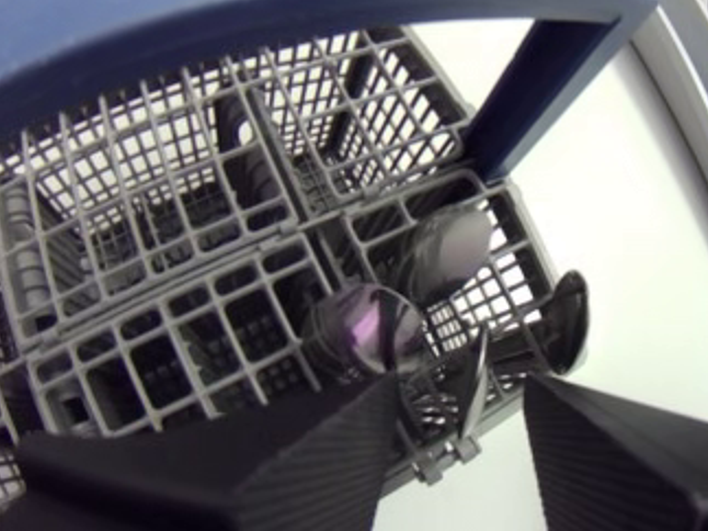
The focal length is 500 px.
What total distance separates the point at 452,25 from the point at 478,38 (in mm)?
22

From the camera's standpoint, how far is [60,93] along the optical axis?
37 mm

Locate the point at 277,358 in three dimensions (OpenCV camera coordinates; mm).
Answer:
(-21, 24, 128)

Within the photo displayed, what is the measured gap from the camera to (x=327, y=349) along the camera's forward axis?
0.118 m

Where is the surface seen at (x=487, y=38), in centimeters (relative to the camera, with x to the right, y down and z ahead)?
(9.2, -16.8, 32.9)

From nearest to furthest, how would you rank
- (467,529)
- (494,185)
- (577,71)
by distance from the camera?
1. (577,71)
2. (494,185)
3. (467,529)

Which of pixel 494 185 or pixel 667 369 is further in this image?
pixel 667 369

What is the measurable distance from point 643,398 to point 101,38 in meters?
0.330

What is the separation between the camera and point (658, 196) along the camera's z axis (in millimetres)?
319

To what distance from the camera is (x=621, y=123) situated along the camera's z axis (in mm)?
332

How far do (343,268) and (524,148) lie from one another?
0.063 metres

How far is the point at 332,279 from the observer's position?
0.466 feet

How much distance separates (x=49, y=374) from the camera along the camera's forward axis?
0.383 ft

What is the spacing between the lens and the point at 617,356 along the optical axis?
0.908 feet

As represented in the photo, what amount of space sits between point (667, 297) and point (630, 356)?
5.8 centimetres

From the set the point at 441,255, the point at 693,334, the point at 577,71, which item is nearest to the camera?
the point at 577,71

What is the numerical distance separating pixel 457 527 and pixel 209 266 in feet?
0.638

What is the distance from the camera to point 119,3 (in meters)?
0.036

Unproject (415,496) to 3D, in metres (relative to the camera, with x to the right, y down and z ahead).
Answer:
(0.027, 0.119, 0.236)

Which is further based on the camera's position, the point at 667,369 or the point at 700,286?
the point at 700,286

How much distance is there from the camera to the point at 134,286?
0.407 feet

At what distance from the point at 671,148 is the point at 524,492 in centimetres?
29.6
